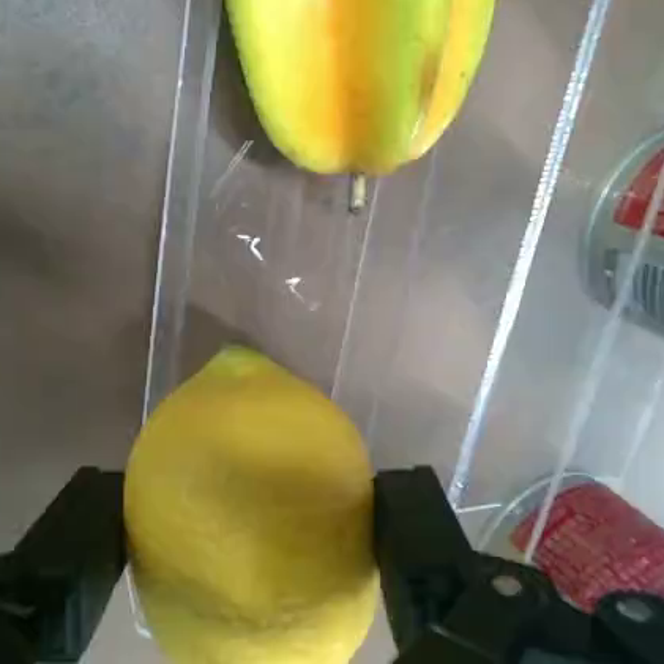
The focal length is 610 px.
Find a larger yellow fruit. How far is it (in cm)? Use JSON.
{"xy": [248, 486], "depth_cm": 11.8}
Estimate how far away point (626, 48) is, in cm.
23.2
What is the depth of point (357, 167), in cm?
16.0
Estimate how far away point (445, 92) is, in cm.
15.5
